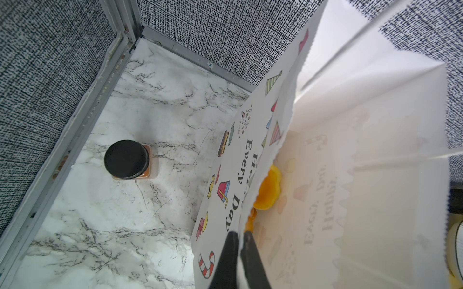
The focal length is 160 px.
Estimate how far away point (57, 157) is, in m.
0.279
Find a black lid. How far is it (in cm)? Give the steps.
Location: (126, 155)
Edge pixels: (126, 140), (126, 179)
Size in the image = 179 - 140 = 39 px
Physical size ≈ 4.2 cm
Depth = focal length × physical size / size in the image = 160 × 4.2 / 39 = 17.2 cm
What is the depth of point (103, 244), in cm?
24.6
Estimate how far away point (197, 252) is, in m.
0.175
